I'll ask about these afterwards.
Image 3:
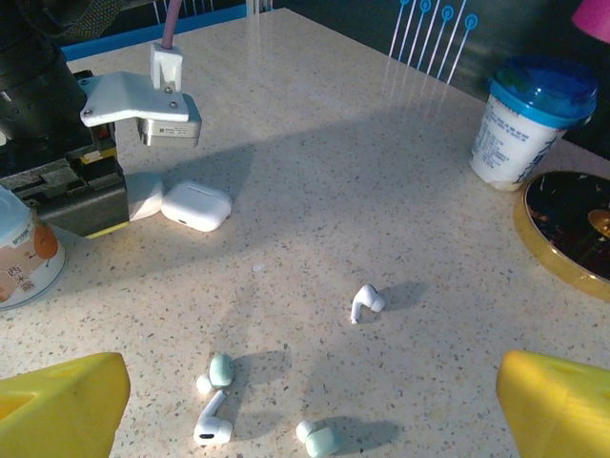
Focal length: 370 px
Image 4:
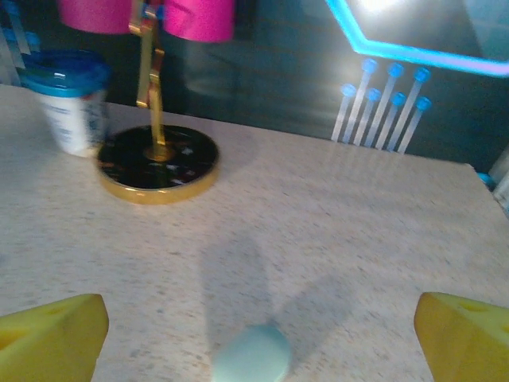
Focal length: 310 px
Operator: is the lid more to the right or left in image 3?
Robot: right
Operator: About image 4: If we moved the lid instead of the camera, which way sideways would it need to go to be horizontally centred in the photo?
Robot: right
